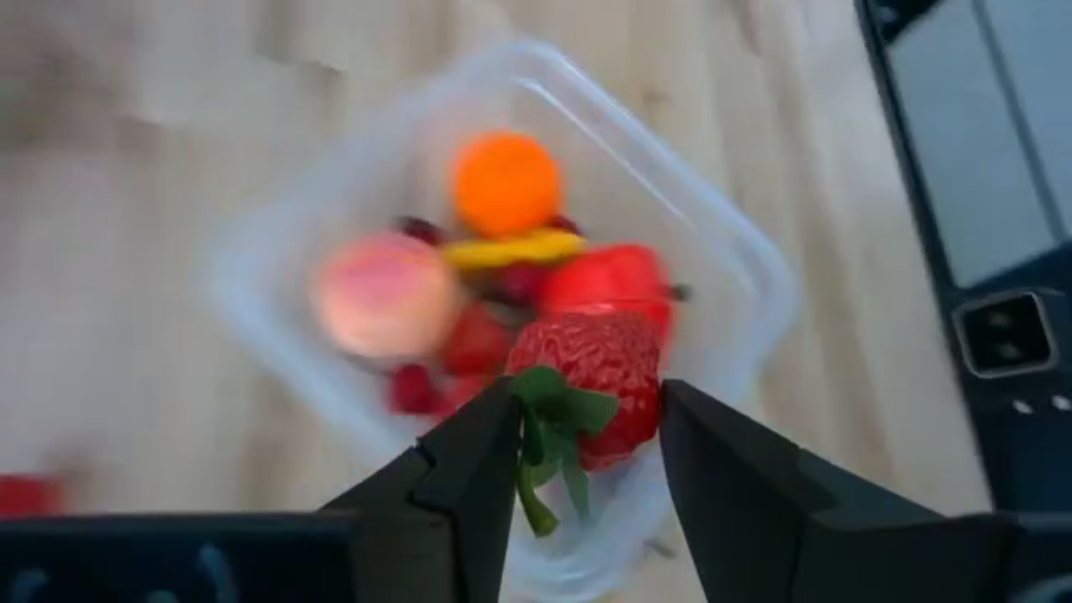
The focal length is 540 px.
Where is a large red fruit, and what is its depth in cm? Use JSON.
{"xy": [597, 345], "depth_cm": 10.9}
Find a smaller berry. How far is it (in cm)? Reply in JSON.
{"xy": [414, 394], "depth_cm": 22.5}
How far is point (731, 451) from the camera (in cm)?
7.4
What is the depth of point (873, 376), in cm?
31.3
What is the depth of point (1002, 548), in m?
0.036
